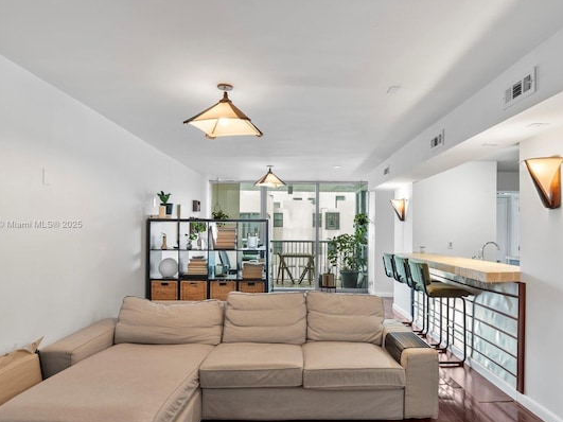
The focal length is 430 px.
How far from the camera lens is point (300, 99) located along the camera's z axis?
3743 mm

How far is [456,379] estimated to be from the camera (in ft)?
13.6

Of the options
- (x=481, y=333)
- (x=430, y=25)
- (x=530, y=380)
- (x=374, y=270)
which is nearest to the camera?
(x=430, y=25)

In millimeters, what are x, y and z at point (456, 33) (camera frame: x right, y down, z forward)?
(996, -1009, 2465)

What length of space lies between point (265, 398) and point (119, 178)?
2940 mm

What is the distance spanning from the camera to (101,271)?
428 cm

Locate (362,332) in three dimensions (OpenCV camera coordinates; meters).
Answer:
(0.71, 1.06, 3.71)

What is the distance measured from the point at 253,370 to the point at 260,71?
7.08 ft

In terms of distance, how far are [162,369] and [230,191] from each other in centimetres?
722

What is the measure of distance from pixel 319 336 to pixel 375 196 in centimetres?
579

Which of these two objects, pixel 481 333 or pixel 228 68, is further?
pixel 481 333

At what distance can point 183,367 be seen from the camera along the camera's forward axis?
9.85 ft

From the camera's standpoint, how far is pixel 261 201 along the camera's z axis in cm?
986

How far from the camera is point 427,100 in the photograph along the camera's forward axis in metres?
3.73

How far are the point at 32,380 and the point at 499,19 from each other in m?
3.61

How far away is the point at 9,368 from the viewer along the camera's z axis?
106 inches

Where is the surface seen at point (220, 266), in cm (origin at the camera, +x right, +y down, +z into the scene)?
(-82, 74, 569)

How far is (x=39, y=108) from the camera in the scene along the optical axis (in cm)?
329

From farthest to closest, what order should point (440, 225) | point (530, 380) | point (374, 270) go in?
1. point (374, 270)
2. point (440, 225)
3. point (530, 380)

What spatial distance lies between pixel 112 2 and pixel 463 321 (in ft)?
13.8

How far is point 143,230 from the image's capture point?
5.54m

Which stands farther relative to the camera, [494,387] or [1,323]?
[494,387]

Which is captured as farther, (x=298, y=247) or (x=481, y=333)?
(x=298, y=247)
